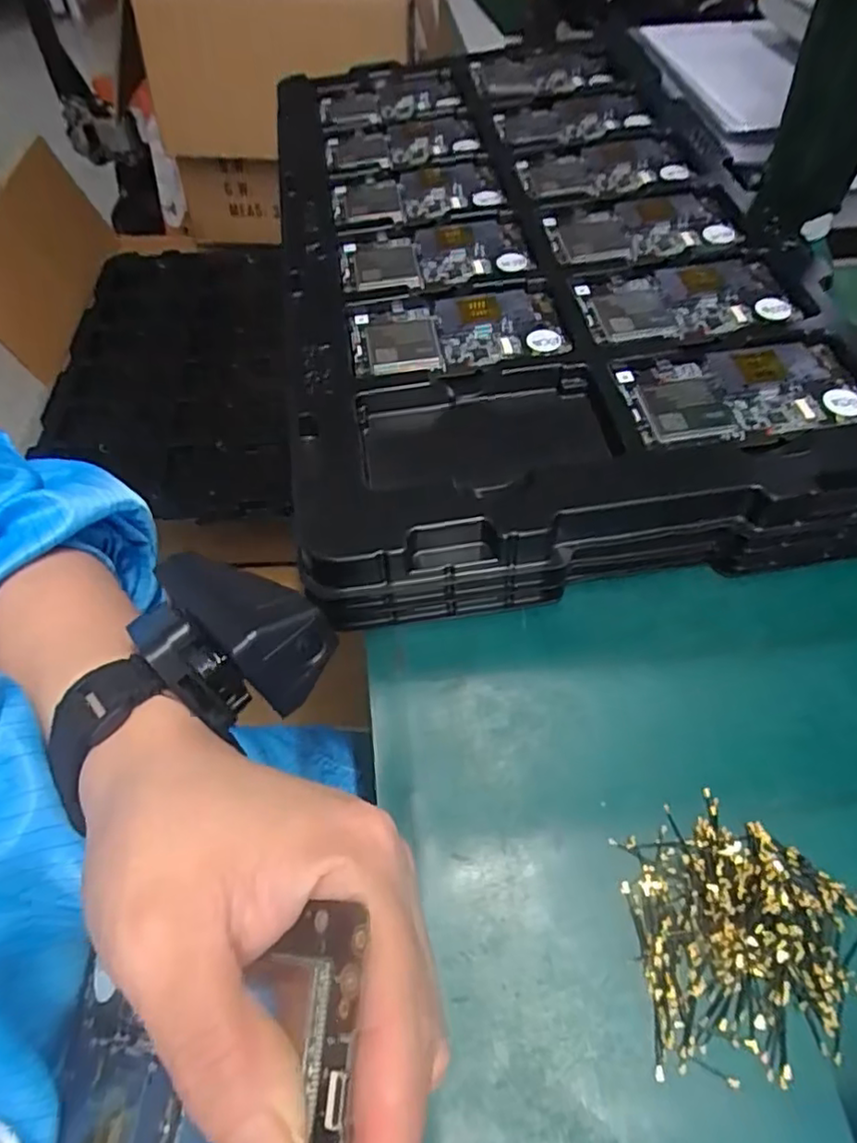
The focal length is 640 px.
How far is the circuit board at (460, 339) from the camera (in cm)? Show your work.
Endpoints: (350, 342), (560, 325)
Real size ~ 12.8 cm
Size in the image = sqrt((560 - 350)**2 + (342 - 325)**2) = 211 px
Distance = focal length * real size / size in the image = 640 * 12.8 / 211 = 38.8 cm
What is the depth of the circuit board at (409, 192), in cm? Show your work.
Endpoints: (333, 214), (497, 180)
Real size ~ 12.7 cm
Size in the image = sqrt((497 - 333)**2 + (214 - 180)**2) = 167 px
Distance = focal length * real size / size in the image = 640 * 12.7 / 167 = 48.7 cm
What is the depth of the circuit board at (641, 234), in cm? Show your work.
Endpoints: (552, 248), (728, 216)
Real size ~ 12.5 cm
Size in the image = sqrt((728 - 552)**2 + (248 - 216)**2) = 179 px
Distance = focal length * real size / size in the image = 640 * 12.5 / 179 = 44.7 cm
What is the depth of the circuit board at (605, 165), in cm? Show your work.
Endpoints: (523, 187), (680, 155)
Real size ~ 12.3 cm
Size in the image = sqrt((680 - 523)**2 + (187 - 155)**2) = 160 px
Distance = focal length * real size / size in the image = 640 * 12.3 / 160 = 49.2 cm
